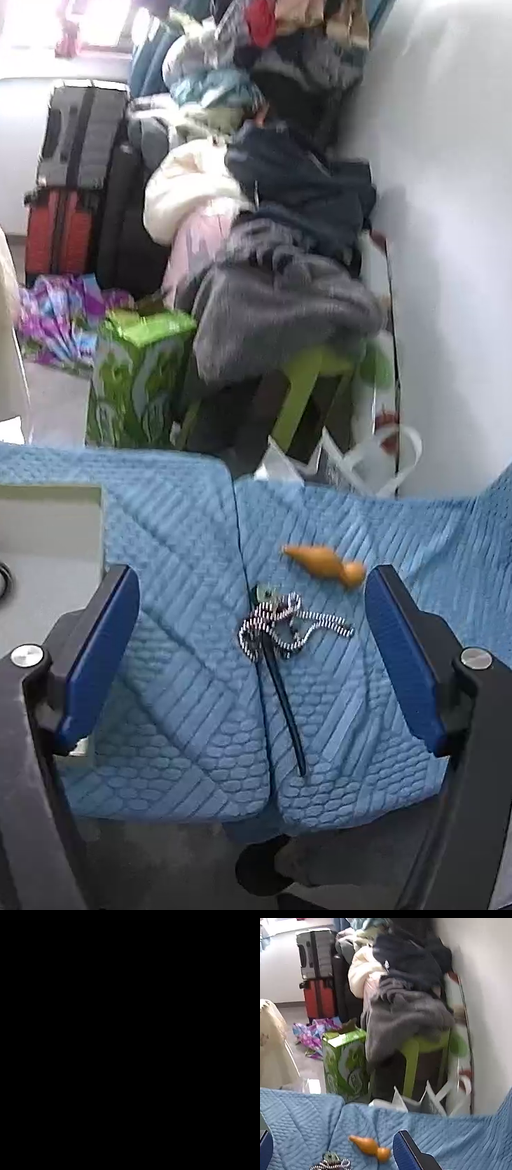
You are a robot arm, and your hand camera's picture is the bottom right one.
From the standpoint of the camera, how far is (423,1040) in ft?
2.331

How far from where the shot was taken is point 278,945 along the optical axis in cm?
189.0

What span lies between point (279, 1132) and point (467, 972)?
3.015 feet

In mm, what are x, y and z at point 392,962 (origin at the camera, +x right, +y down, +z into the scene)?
(47, -391, 972)

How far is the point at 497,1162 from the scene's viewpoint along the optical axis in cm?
34.6

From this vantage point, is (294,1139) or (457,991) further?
(457,991)

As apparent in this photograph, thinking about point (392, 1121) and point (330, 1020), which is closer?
point (392, 1121)

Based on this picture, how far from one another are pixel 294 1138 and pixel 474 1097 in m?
0.653

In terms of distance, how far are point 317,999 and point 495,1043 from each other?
1.375 meters

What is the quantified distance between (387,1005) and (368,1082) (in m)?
0.454

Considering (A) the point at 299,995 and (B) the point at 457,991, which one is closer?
(B) the point at 457,991

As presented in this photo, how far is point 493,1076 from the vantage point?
62.7cm

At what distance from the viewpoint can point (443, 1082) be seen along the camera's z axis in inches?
34.07

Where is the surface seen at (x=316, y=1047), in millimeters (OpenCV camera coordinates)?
(-461, 21, 1361)

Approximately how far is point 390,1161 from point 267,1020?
2.389 ft

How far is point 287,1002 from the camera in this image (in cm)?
225.9

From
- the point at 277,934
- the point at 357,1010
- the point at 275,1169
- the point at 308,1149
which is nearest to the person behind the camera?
the point at 275,1169

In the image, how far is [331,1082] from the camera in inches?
36.74

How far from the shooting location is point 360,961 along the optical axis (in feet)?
4.080

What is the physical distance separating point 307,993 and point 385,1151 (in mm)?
1523

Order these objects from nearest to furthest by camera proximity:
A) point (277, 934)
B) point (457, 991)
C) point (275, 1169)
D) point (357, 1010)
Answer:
point (275, 1169) → point (457, 991) → point (357, 1010) → point (277, 934)

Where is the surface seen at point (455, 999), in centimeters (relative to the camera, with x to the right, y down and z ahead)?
(31.8, -20.3, 89.9)

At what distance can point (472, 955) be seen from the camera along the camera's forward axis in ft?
2.560
